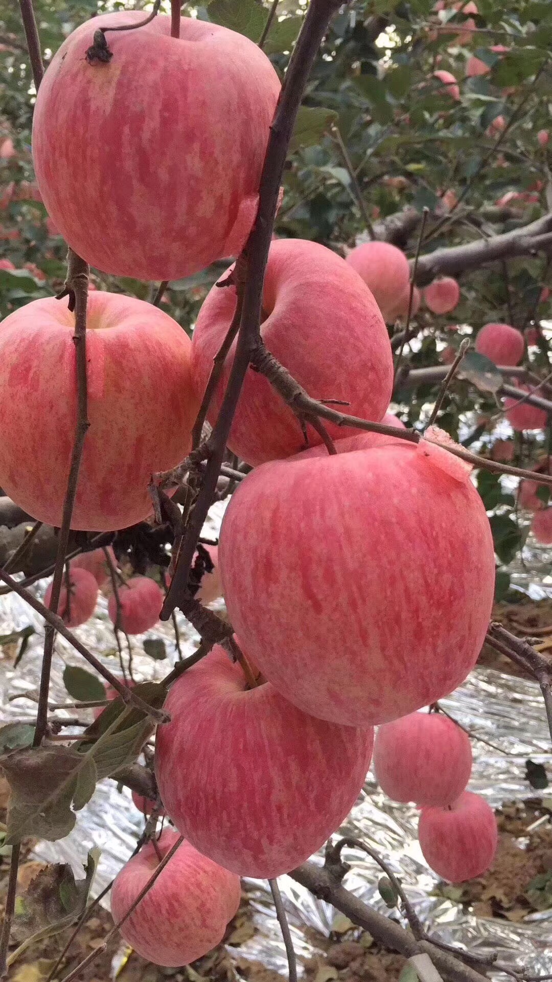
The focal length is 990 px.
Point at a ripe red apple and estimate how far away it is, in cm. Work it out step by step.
Pixel: (358, 577)
Edges: (334, 456), (390, 719)
Size in pixels = √((390 − 334)² + (719 − 456)²) = 269 px
Actual size ≈ 7.9 cm
Distance = focal length × actual size ÷ size in pixels = 990 × 7.9 ÷ 269 = 29.1 cm
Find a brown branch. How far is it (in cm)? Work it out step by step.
Pixel: (79, 433)
Edges: (37, 743), (84, 264)
Size in pixels = √((84 − 37)² + (743 − 264)²) = 481 px
Actual size ≈ 16.5 cm
Distance = focal length × actual size ÷ size in pixels = 990 × 16.5 ÷ 481 = 34.0 cm
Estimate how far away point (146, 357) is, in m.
0.354
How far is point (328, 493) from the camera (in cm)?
28.9
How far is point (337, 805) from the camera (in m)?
0.343
